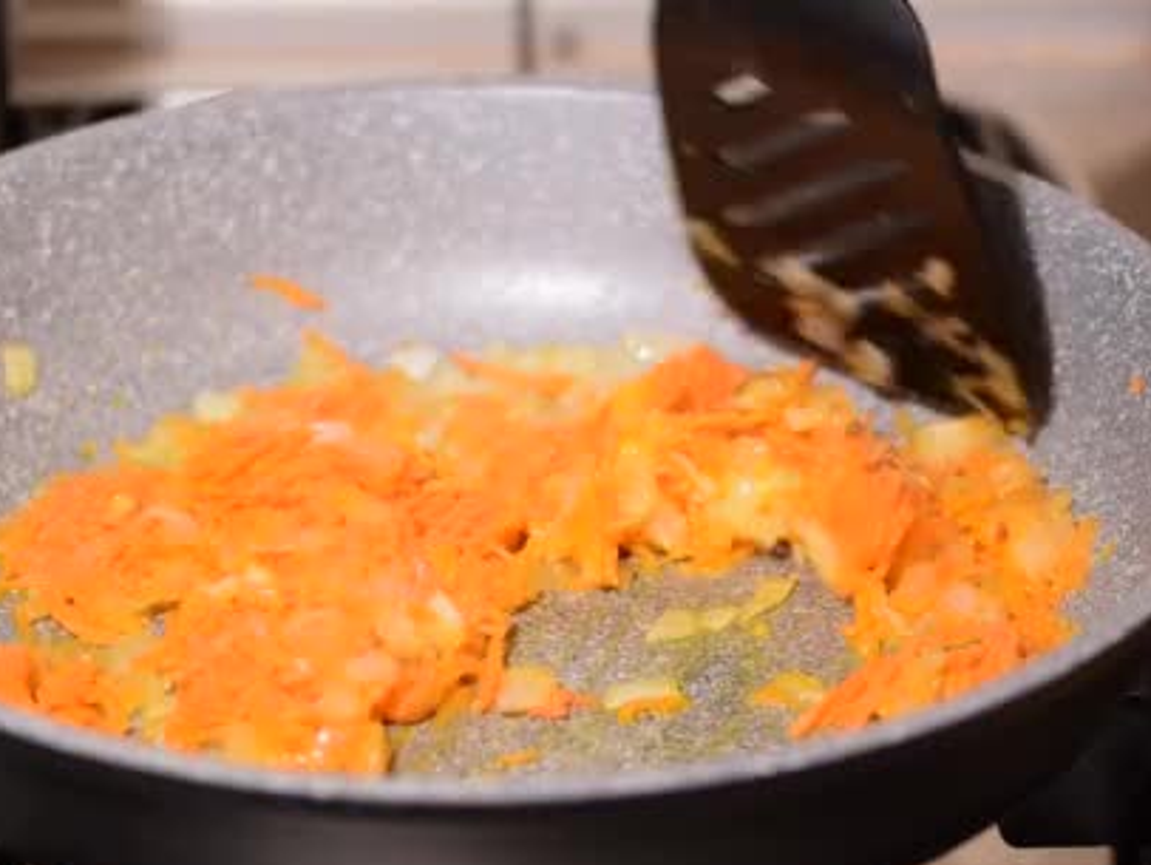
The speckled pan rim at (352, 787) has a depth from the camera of 50 cm.
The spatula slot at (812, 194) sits 66 cm from the camera.
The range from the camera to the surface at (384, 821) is 50 cm.
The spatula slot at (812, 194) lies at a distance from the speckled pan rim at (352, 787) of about 22 cm.
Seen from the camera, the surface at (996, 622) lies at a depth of 63 cm.
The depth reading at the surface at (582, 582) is 66 cm.
